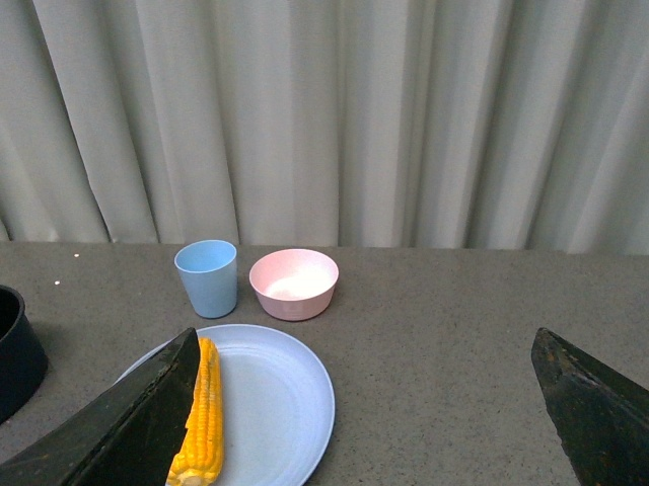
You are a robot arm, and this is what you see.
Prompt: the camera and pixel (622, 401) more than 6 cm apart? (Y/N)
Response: Y

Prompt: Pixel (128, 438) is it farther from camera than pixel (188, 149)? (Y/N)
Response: N

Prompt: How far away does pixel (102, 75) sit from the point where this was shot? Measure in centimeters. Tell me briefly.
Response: Pixel (102, 75) appears at a camera distance of 55.4 cm.

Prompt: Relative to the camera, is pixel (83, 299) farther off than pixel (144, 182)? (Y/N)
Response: N

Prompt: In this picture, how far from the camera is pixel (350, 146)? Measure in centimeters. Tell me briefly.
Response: Pixel (350, 146) sits 63.6 cm from the camera.

